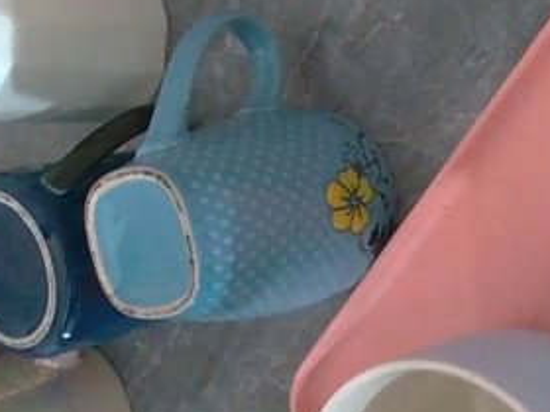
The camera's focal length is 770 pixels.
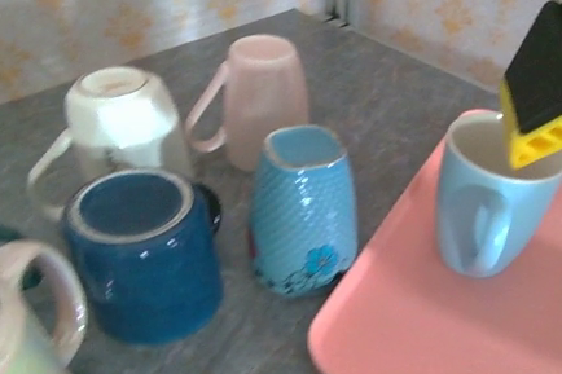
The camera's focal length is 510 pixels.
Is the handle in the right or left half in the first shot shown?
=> left
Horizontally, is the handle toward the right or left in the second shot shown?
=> left
